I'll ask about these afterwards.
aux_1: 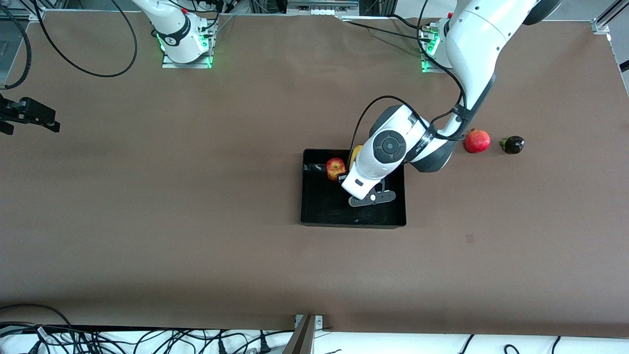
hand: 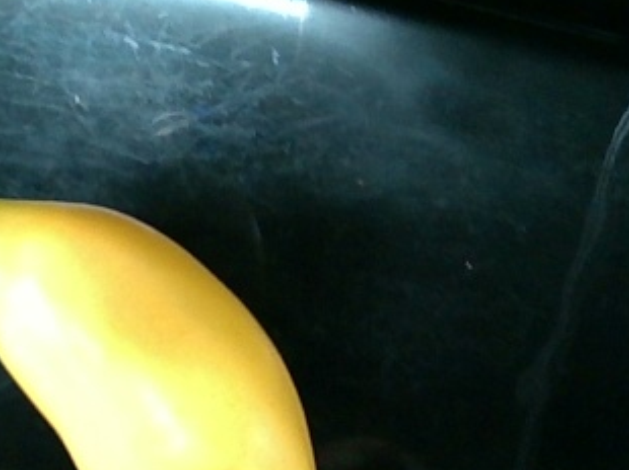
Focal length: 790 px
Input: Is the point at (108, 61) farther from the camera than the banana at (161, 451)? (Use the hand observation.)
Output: Yes.
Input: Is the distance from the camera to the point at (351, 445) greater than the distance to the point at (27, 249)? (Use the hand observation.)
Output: Yes.
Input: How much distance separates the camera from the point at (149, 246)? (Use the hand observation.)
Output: The point at (149, 246) sits 13.4cm from the camera.
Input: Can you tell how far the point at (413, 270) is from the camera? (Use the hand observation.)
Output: The depth at the point at (413, 270) is 23.3cm.
